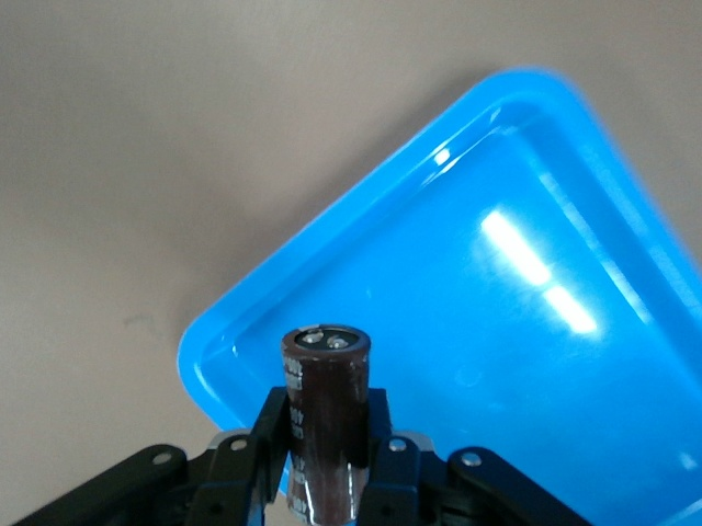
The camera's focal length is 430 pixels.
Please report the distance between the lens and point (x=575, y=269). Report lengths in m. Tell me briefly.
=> From the viewpoint of this photo, point (x=575, y=269) is 0.242 meters away.
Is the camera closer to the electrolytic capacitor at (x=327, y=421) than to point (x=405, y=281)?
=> Yes.
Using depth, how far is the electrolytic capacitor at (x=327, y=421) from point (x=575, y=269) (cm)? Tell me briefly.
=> The electrolytic capacitor at (x=327, y=421) and point (x=575, y=269) sit about 18.0 centimeters from each other.
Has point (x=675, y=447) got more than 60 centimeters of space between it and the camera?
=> No.
